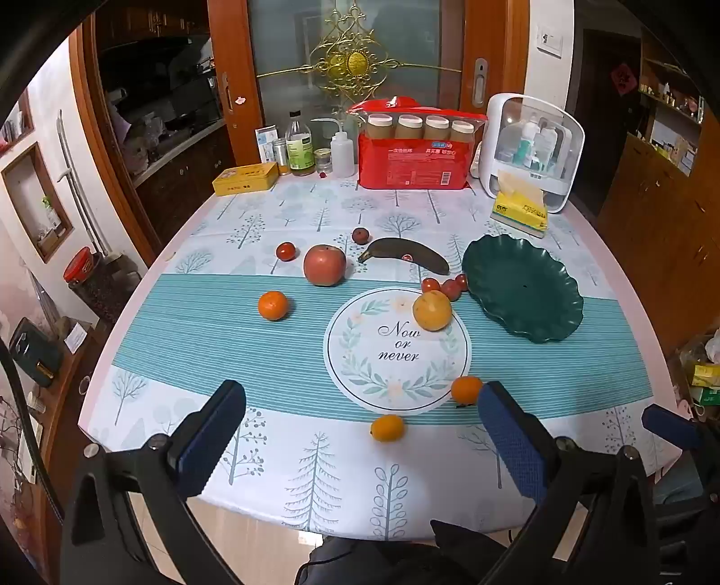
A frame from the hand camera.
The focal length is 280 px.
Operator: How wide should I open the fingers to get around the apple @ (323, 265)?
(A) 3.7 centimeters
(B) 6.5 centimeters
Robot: B
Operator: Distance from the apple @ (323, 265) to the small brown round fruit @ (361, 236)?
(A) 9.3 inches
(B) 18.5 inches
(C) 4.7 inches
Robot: C
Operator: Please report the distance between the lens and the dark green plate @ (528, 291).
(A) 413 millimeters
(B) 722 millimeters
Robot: A
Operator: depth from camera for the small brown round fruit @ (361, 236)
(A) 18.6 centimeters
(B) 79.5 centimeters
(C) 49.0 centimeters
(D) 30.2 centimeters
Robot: C
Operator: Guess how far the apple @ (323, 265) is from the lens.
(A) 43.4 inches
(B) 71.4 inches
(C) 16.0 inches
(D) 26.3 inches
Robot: C
